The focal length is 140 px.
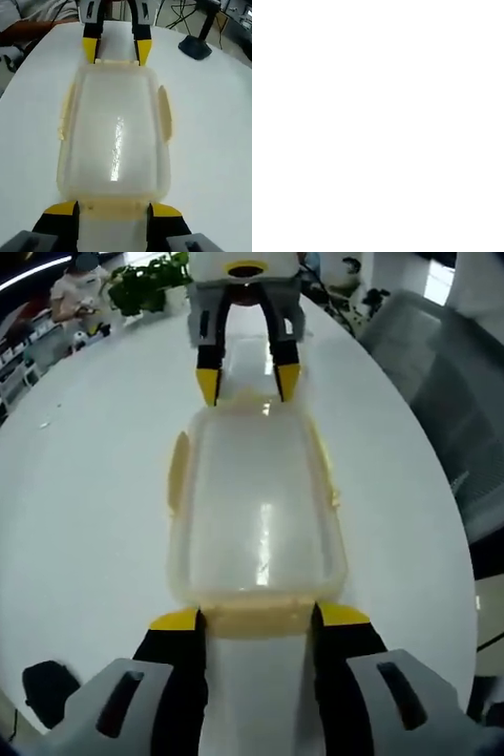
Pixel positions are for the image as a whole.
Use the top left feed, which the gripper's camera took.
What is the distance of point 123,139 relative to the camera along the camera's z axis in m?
0.150

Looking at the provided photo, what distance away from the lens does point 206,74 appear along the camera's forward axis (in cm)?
22.8

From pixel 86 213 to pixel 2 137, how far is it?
146 millimetres

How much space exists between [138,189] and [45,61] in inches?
9.74

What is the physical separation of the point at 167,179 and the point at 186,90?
13.6cm

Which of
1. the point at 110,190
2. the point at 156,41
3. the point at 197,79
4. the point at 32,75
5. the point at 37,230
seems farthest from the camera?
the point at 156,41

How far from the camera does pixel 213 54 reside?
0.922 ft

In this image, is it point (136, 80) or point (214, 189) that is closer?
point (214, 189)

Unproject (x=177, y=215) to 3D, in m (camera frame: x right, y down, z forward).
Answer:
(0.038, 0.060, 0.076)

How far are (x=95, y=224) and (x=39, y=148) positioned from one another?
0.336ft

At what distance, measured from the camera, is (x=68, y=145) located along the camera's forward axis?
0.139m

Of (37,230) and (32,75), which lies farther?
(32,75)

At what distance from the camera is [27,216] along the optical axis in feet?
0.318

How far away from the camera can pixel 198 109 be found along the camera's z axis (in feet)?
0.599

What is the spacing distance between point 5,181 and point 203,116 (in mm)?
275

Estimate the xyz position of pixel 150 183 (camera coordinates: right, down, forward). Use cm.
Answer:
(2.6, 5.8, 13.2)

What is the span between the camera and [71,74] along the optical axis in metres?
0.185

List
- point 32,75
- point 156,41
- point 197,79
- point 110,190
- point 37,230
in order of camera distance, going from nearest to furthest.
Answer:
1. point 37,230
2. point 110,190
3. point 32,75
4. point 197,79
5. point 156,41

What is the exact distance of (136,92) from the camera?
18.1 centimetres

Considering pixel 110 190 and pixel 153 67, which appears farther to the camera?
pixel 153 67

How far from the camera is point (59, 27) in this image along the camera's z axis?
0.266 meters

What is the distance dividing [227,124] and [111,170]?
0.192m

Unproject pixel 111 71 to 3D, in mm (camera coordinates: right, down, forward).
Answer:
(-20, -81, 194)
